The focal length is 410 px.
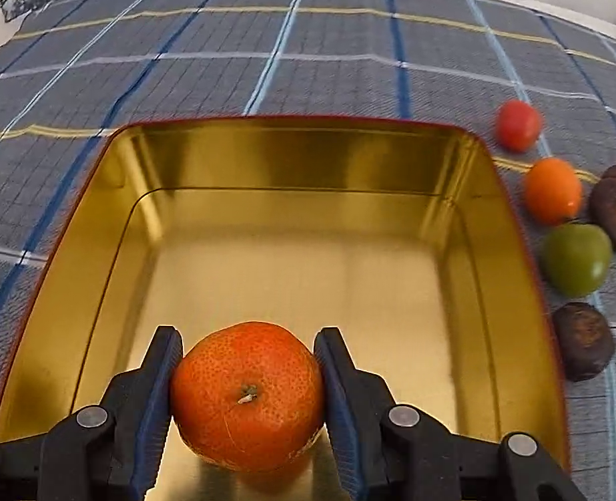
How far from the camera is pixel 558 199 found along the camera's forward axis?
18.7 centimetres

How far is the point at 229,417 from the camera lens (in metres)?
0.085

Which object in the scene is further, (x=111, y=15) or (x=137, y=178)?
(x=111, y=15)

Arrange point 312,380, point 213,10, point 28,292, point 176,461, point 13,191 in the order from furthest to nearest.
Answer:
point 213,10, point 13,191, point 28,292, point 176,461, point 312,380

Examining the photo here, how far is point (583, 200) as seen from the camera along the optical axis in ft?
0.715

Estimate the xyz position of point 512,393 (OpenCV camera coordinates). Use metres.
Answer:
(0.080, 0.055, 0.138)

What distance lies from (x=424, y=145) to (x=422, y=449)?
14.8cm

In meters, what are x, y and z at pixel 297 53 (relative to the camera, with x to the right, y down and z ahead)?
(-0.005, -0.161, 0.311)

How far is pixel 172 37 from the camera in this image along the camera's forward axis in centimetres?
33.7

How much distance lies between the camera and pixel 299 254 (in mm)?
196

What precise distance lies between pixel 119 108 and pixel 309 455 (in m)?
0.262

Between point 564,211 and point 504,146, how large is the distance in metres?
0.075

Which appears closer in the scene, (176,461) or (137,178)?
(176,461)

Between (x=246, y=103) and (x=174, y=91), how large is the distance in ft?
0.200

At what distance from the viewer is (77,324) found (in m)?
0.146

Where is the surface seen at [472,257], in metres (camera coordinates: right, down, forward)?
(0.080, 0.004, 0.188)

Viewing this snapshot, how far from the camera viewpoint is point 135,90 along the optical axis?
0.283 meters

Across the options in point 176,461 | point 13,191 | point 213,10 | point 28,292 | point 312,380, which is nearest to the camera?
point 312,380

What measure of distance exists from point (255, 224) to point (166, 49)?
226 millimetres

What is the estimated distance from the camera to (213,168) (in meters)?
0.202

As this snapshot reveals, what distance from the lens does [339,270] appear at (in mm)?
191

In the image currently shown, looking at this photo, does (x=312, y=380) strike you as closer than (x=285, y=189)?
Yes

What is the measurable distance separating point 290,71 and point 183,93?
0.084 meters
